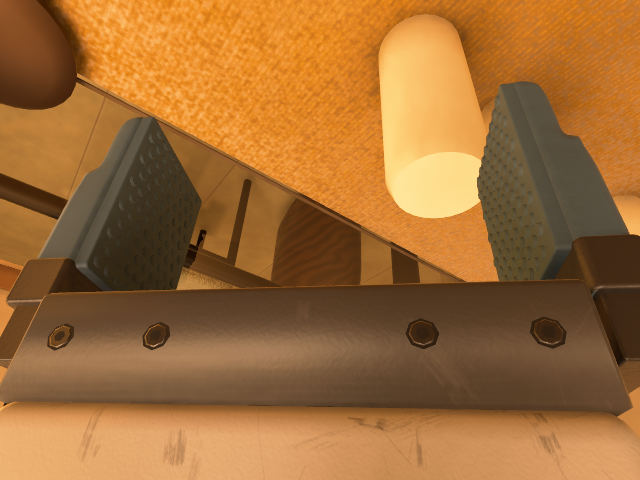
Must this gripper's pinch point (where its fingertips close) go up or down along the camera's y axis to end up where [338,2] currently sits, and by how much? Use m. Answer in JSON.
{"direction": "up", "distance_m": 0.134}

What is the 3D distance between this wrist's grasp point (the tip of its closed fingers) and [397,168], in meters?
0.103

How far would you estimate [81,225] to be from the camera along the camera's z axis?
9.6 centimetres

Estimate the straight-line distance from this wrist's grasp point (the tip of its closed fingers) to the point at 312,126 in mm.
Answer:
249

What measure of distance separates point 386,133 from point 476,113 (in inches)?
2.00

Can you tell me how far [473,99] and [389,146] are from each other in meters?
0.057

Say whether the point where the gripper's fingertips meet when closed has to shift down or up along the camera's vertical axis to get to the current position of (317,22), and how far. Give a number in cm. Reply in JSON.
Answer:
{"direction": "up", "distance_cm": 12.7}

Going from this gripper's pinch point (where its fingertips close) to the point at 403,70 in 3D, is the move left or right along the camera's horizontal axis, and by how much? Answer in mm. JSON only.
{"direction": "right", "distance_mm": 50}

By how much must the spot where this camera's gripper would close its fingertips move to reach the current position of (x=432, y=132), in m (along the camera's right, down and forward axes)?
(0.056, -0.028, 0.085)

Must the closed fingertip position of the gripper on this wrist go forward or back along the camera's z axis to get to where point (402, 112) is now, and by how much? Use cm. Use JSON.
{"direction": "forward", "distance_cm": 10.8}

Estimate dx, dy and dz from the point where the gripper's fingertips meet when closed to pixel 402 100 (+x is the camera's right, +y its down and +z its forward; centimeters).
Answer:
(4.7, -5.4, 11.3)

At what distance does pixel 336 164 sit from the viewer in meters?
0.402

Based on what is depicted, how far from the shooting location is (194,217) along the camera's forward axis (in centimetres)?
14.2

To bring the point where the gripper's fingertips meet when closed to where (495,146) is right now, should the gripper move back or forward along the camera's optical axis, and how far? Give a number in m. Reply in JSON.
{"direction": "back", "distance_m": 0.019}

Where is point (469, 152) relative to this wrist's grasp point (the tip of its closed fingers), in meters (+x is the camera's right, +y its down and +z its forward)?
(0.074, -0.017, 0.081)

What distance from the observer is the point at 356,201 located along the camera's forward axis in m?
0.444

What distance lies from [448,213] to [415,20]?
0.139 m

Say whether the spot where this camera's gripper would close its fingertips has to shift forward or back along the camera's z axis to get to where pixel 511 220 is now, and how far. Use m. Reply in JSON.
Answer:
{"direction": "back", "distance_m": 0.027}

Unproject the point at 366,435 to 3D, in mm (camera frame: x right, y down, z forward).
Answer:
(6, 26, 55)

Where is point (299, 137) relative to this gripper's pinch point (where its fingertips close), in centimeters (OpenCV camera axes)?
(-2.0, -6.6, 24.9)
